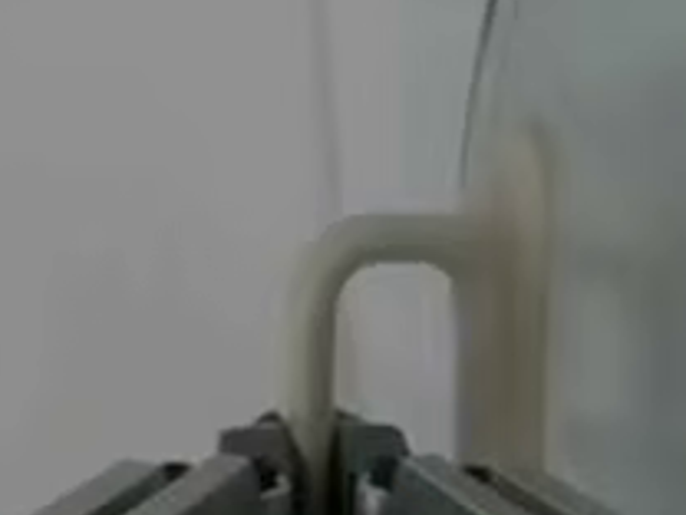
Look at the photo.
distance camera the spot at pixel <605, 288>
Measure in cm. 29.4 cm from the camera.
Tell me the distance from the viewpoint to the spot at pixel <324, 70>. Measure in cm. The spot at pixel <324, 70> sits about 52.6 cm away.
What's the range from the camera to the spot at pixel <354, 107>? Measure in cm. It's about 49.2 cm away.
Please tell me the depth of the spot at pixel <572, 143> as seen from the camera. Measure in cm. Looks like 29.6 cm.
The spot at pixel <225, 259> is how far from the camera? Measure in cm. It's about 53.0 cm away.
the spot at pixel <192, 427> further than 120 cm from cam No.
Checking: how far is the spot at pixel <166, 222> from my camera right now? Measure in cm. Approximately 52.3 cm.
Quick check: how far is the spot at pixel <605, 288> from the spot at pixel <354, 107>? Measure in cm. About 22.1 cm, straight-line.
